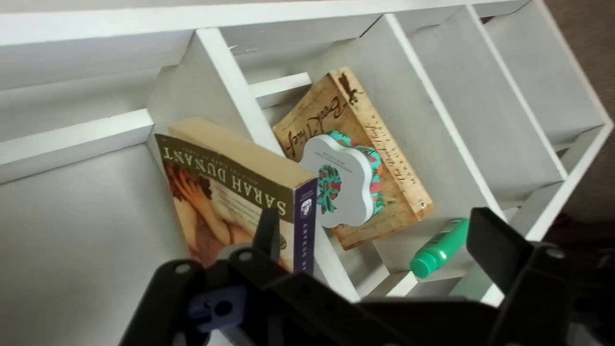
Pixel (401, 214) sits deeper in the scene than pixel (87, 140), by eight centimetres.
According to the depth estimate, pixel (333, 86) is forty-one centimetres from the camera.
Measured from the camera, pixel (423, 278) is thirty-five centimetres away.
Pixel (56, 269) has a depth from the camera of thirty-two centimetres.
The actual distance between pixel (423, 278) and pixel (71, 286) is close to thirty-four centimetres.
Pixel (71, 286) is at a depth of thirty-three centimetres.
